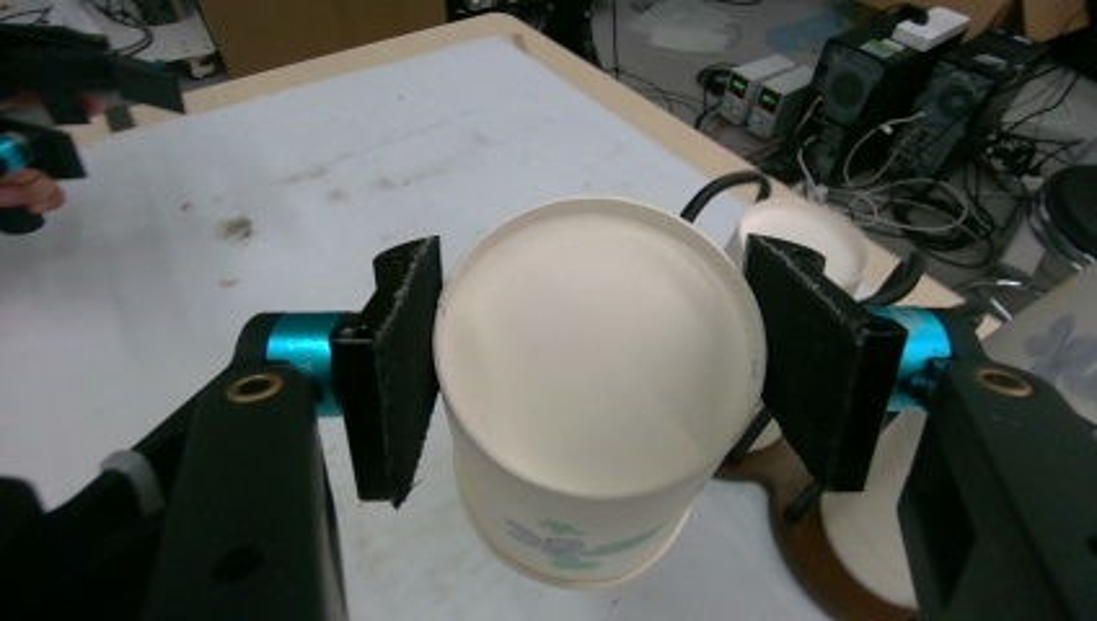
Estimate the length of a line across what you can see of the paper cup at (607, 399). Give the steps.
Real size: about 5.3 cm
Edges: (442, 294), (713, 467)
Size in the image = sqrt((713 - 442)^2 + (467 - 294)^2) = 322 px
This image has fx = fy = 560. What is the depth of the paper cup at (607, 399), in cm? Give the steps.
Depth = focal length * real size / size in the image = 560 * 5.3 / 322 = 9.2 cm
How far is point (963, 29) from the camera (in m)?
1.387
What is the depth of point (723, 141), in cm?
172.2
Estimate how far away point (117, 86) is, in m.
0.317
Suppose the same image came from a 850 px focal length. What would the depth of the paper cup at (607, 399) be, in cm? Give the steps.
Depth = focal length * real size / size in the image = 850 * 5.3 / 322 = 14.0 cm
